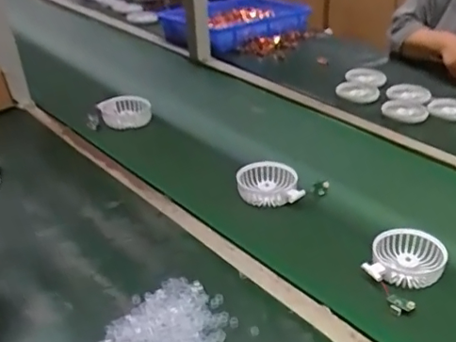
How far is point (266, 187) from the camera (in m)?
0.80
